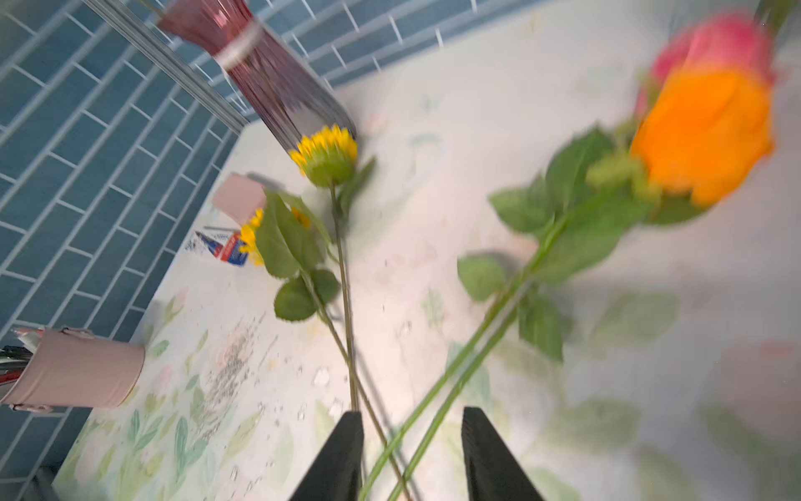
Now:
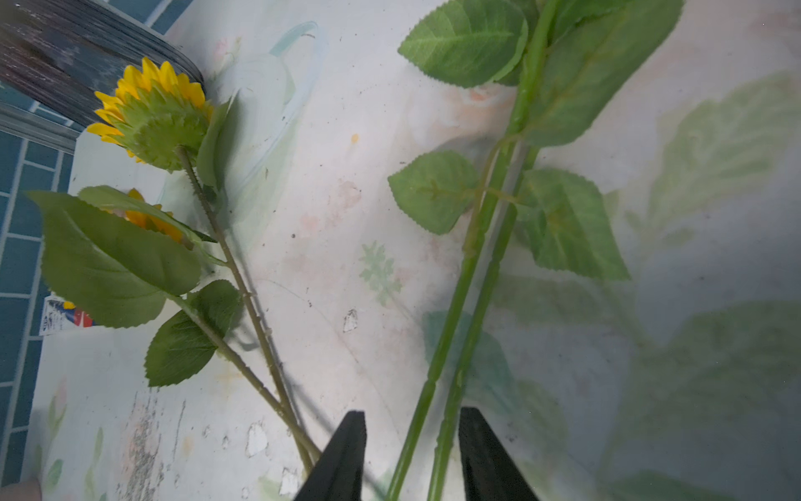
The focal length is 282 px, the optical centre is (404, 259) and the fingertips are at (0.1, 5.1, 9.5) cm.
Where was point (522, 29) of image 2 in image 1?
[551, 217]
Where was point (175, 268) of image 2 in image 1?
[307, 251]
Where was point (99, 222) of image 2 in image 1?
[283, 212]
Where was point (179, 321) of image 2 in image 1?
[298, 285]
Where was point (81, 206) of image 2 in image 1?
[278, 200]
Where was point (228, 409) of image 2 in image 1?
[308, 351]
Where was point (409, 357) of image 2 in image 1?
[434, 362]
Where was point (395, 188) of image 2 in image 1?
[460, 265]
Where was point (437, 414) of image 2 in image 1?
[440, 400]
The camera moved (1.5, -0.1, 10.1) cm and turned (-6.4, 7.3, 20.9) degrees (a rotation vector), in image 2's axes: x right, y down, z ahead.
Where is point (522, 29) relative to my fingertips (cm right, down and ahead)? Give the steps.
Match in image 1: (551, 217)
Lens distortion: small, but non-square pixels can throw off triangulation
Depth: about 10.3 cm
Right of the camera: about 4.3 cm
Down from the camera: about -7.9 cm
Offset = (right, down, depth) - fingertips = (4.3, -7.9, 10.3) - (0.1, 5.1, 9.5) = (4.2, -13.0, 0.8) cm
Between the fingers? no
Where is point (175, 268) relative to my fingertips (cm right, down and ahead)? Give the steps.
Match in image 1: (307, 251)
Lens distortion: small
Corrected for the turn = (307, 251) rotated by (6.4, -7.3, -20.9) degrees = (263, 263)
Disparity in x = 263 - 175 = 88 px
Pixels from centre = 263 - 404 = -141 px
Depth = (focal length * move right - pixels from centre * move ahead) / disparity = (282 * 1.5 - (-141) * 10.1) / 88 = (423 - (-1424.1)) / 88 = 1847.1 / 88 = 21.0 cm
Right of the camera = (x - centre x) * depth / focal length = (175 - 404) * 21.0 / 282 = -17.1 cm
Down from the camera = (y - centre y) * depth / focal length = (268 - 259) * 21.0 / 282 = 0.7 cm
Offset = (right, down, depth) - fingertips = (-17.1, 0.7, 21.0) - (0.1, 5.1, 9.5) = (-17.2, -4.4, 11.5) cm
Between the fingers? no
